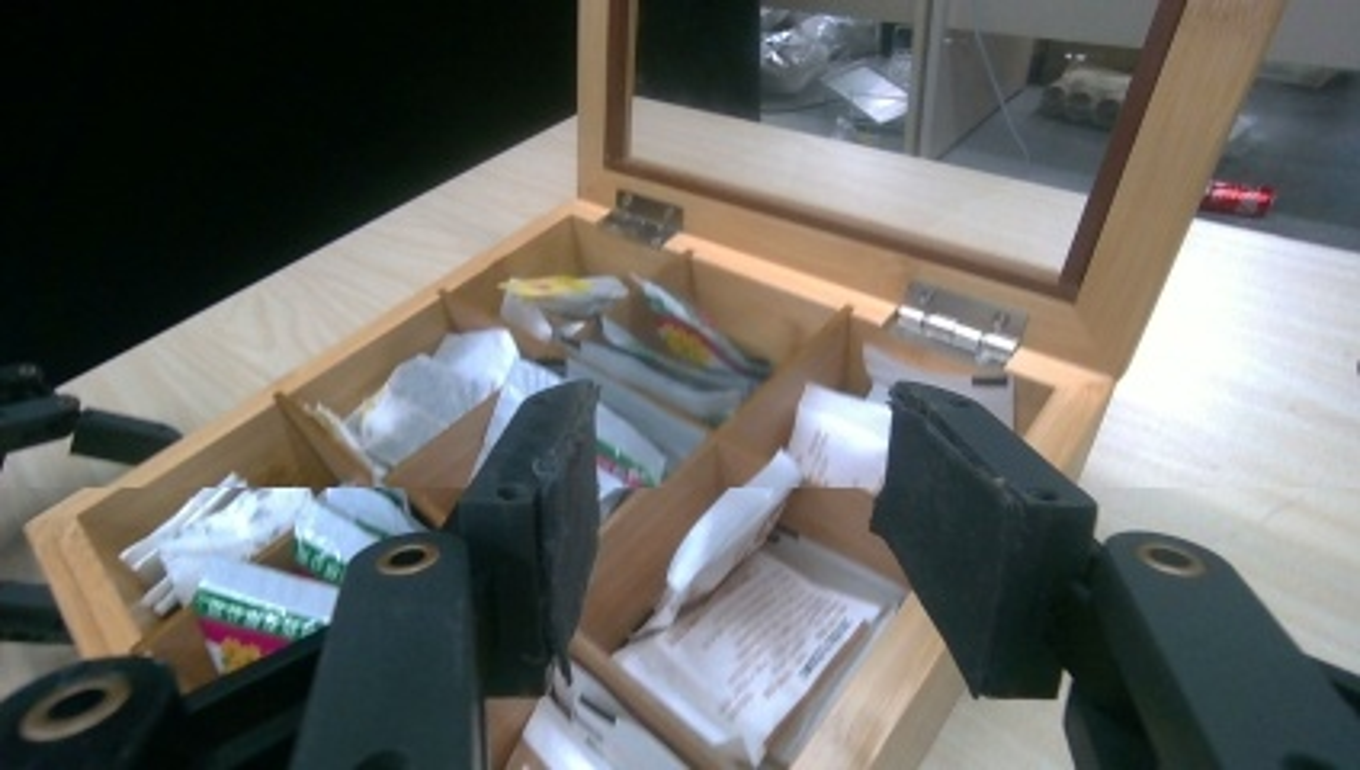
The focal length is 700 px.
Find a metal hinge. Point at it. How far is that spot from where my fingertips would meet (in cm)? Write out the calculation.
Where the fingertips would meet: at (733, 425), depth ≈ 11.2 cm
Metal hinge: at (970, 328), depth ≈ 21.5 cm
Forward = object depth - fingertip depth = 21.5 - 11.2 = 10.3 cm
Right of the fingertips ≈ 8.1 cm
Down from the fingertips ≈ -2.4 cm
Distance = √(forward² + right² + down²) = √(10.3² + 8.1² + (-2.4)²) = 13.3 cm
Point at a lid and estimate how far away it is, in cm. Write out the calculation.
Position in the image: (886, 219)
Edge pixels: (582, 187), (1204, 187)
Size in pixels = 1204 - 582 = 622 px
Physical size ≈ 22.5 cm
Distance from the camera = focal length × physical size / size in pixels = 700 × 22.5 / 622 = 25.3 cm
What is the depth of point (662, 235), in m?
0.281
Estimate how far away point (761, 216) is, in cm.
25.6
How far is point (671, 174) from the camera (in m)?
0.282
